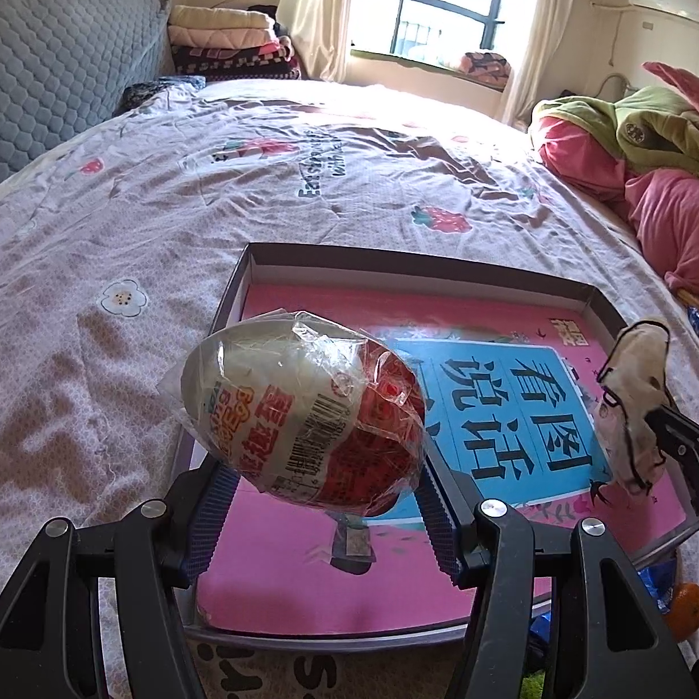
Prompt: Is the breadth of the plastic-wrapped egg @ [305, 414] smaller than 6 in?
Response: yep

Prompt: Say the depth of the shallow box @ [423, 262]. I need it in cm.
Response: It's 24.7 cm away.

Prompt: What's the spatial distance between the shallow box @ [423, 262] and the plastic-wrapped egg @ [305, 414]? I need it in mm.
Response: The distance is about 201 mm.

